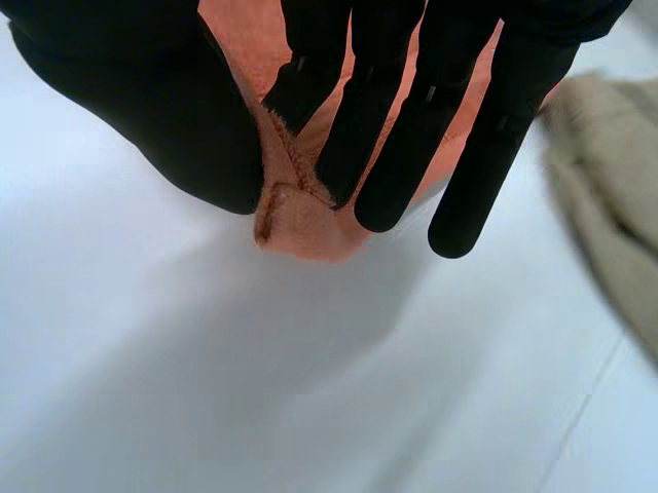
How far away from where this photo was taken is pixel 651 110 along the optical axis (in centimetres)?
28.7

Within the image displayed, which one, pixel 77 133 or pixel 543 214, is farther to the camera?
pixel 543 214

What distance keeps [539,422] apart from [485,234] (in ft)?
0.360

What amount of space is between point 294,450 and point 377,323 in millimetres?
73

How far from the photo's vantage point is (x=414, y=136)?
0.128 meters

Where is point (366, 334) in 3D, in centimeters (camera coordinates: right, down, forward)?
(2.1, 4.7, 20.9)

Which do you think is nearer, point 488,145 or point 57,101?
point 488,145

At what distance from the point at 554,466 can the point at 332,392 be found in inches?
5.18

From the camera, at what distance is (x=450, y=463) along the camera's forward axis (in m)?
0.204

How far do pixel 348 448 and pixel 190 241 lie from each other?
0.411 ft

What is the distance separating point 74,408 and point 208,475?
0.064 metres

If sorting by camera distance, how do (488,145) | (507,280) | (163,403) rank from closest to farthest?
(488,145)
(163,403)
(507,280)

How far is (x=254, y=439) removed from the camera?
0.603 ft

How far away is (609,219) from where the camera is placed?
26.1 centimetres

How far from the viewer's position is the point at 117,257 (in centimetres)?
18.8

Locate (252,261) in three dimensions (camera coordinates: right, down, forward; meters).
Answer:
(-0.036, 0.009, 0.203)

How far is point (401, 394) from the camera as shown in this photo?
20.6cm

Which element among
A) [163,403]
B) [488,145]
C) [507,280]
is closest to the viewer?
[488,145]

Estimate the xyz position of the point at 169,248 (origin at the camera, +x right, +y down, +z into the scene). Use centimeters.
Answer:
(-7.5, 0.2, 19.4)

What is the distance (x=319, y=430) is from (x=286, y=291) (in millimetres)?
68

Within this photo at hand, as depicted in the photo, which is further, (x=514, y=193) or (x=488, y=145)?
(x=514, y=193)

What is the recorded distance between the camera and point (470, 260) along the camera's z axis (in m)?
0.239

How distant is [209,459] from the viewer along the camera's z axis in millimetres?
177
